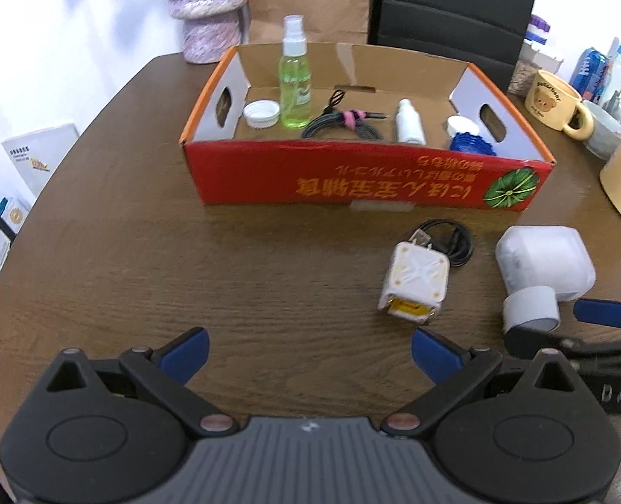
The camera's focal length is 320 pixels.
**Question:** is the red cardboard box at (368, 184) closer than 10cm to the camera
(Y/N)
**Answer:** N

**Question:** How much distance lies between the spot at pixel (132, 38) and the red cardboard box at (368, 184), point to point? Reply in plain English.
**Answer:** The distance is about 64.1cm.

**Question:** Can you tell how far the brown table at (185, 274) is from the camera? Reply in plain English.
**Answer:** I'd say 23.5cm.

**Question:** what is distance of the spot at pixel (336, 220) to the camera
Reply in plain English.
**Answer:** Its depth is about 26.8cm.

